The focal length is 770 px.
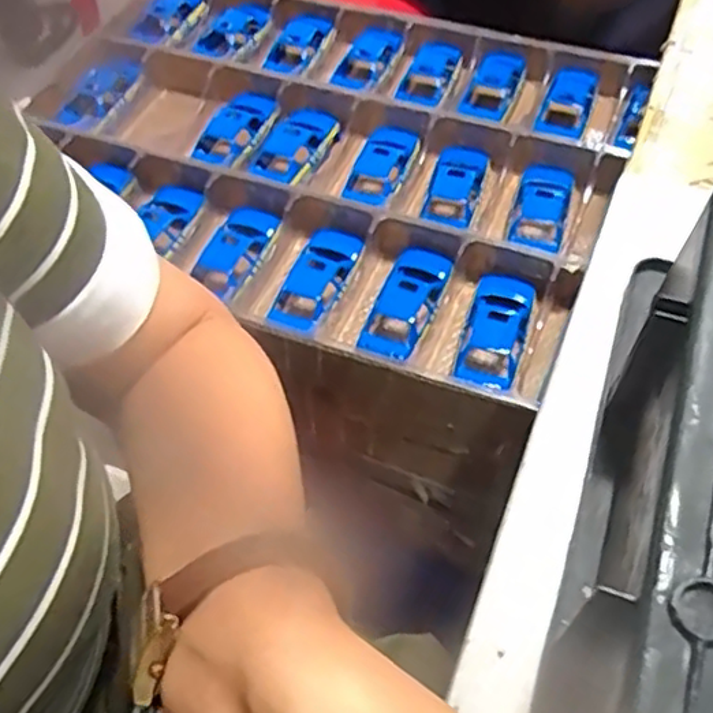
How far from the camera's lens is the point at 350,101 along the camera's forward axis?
2.562 ft

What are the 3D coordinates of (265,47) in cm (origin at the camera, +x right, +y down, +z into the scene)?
(-10.5, -36.1, 91.5)

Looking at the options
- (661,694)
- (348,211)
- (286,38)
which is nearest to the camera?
(661,694)

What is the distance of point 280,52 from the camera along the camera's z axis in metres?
0.913

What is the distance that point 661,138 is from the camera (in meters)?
0.502

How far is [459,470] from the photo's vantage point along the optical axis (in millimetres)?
643

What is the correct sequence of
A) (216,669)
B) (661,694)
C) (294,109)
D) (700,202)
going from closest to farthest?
(216,669), (661,694), (700,202), (294,109)

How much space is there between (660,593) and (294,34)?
2.703ft

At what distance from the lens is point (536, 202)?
70.1 centimetres

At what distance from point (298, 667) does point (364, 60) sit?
31.53 inches

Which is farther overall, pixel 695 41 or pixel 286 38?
pixel 286 38

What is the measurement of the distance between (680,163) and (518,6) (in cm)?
56.5

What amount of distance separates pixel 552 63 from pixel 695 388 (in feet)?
2.105

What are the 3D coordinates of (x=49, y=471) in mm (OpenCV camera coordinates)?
(-99, 37, 250)

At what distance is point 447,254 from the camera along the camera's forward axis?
2.204ft

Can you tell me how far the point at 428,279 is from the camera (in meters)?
0.644

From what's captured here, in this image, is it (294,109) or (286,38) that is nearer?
(294,109)

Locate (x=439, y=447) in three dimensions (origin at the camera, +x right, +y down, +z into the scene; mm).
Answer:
(70, 77, 643)

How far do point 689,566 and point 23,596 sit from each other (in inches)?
8.28

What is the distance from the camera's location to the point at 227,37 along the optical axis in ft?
3.002

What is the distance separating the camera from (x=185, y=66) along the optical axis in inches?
33.56

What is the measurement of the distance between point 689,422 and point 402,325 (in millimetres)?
389
